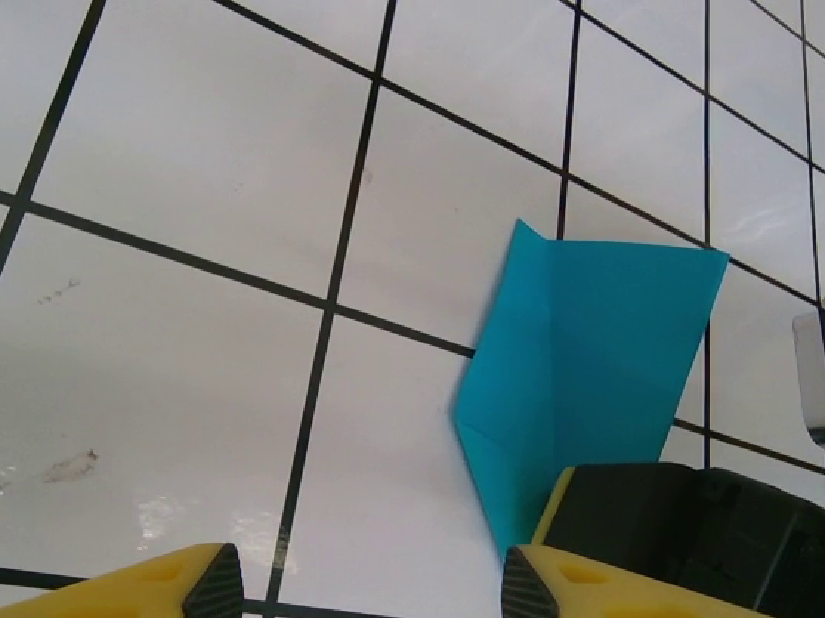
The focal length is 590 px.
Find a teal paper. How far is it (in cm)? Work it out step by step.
Location: (589, 343)
Endpoints: (475, 357), (671, 423)
Apparent size = sqrt((671 - 475)**2 + (423 - 357)**2) = 207 px
Physical size ~ 8.6 cm
Distance = focal length * physical size / apparent size = 590 * 8.6 / 207 = 24.5 cm
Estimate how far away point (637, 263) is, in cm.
25.2
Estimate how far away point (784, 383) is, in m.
0.32
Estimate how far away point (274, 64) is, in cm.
21.5
